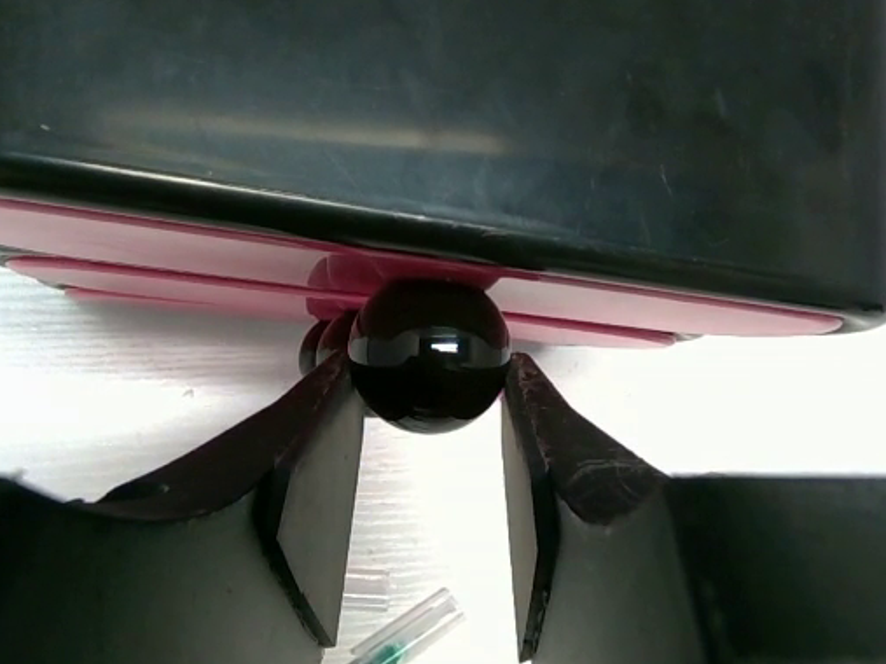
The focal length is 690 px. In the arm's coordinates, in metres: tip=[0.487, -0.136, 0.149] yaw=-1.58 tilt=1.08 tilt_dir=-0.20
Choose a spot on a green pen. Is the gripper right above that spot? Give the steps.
Green pen: pixel (394, 645)
Spot straight below the gripper: (432, 366)
Gap right in the picture ≈ 0.026 m (measured parallel to the ground, though from here the point appears left of the landing spot)
Gap up in the picture ≈ -0.103 m
Picture right, in the arm's axes = (cos(yaw), sin(yaw)) = (cos(-1.58), sin(-1.58)) = (-0.009, -1.000)
Picture up, in the arm's axes = (-sin(yaw), cos(yaw)) = (1.000, -0.009)
Move = gap right × picture right + gap up × picture up = 0.026 × (-0.009, -1.000) + (-0.103) × (1.000, -0.009) = (-0.103, -0.025) m
Goal = tip + move = (0.487, -0.136) + (-0.103, -0.025) = (0.384, -0.161) m
Length of the move = √((-0.103)² + (-0.025)²) = 0.106 m
Lined up (within 0.02 m)? 0.106 ≥ 0.02, so no
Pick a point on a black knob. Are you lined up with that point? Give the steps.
Black knob: pixel (429, 339)
Spot straight below the gripper: (432, 366)
Gap right in the picture ≈ -0.009 m
Gap up in the picture ≈ 0.003 m
Picture right, in the arm's axes = (cos(yaw), sin(yaw)) = (cos(-1.58), sin(-1.58)) = (-0.009, -1.000)
Picture up, in the arm's axes = (-sin(yaw), cos(yaw)) = (1.000, -0.009)
Move = gap right × picture right + gap up × picture up = -0.009 × (-0.009, -1.000) + 0.003 × (1.000, -0.009) = (0.003, 0.009) m
Goal = tip + move = (0.487, -0.136) + (0.003, 0.009) = (0.490, -0.127) m
Length of the move = √(0.003² + 0.009²) = 0.009 m
Lined up (within 0.02 m)? 0.009 < 0.02, so yes
